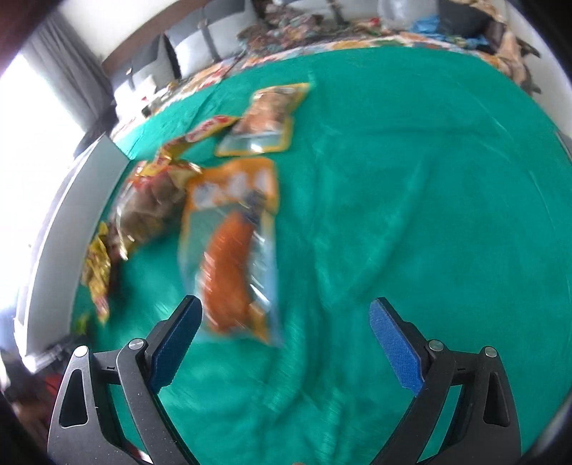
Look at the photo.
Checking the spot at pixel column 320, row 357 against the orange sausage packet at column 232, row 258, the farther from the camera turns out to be the orange sausage packet at column 232, row 258.
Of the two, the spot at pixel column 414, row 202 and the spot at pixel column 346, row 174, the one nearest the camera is the spot at pixel column 414, row 202.
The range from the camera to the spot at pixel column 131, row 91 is 37.6 inches.
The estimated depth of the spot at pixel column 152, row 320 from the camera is 6.8 inches.
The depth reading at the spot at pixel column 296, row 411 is 4.2 inches.
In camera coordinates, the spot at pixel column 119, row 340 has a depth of 6.9 inches.
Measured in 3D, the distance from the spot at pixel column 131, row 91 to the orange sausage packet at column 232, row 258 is 62.8 inches.
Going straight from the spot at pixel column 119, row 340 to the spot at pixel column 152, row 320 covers 2.7 inches.
